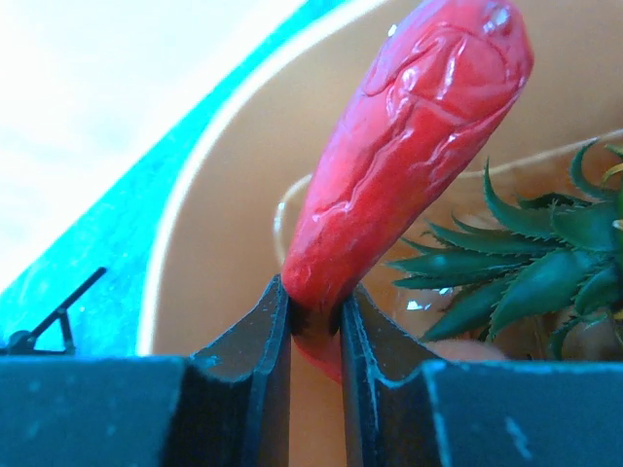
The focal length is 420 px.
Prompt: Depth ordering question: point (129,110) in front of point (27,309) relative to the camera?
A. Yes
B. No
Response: A

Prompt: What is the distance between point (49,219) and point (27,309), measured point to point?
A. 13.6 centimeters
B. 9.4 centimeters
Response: A

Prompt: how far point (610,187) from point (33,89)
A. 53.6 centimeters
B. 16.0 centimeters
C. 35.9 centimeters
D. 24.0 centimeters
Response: A

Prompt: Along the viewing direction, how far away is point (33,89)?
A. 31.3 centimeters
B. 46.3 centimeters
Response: B

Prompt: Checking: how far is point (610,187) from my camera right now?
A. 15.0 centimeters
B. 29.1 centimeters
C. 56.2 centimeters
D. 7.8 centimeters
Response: A

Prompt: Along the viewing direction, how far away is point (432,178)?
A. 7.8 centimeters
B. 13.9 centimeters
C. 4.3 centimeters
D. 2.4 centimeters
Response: A

